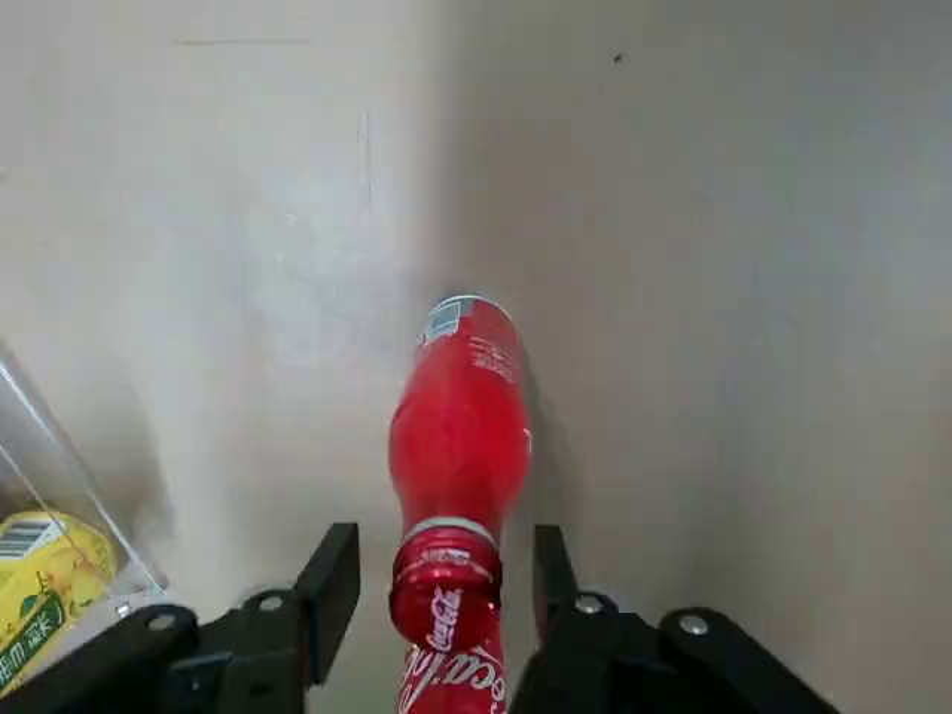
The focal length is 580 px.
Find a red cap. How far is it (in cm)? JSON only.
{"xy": [448, 568], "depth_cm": 13.9}
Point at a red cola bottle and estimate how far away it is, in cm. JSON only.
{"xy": [461, 442], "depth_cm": 18.4}
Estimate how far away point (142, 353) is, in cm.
31.7
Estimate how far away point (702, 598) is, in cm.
37.8
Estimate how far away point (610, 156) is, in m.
0.270
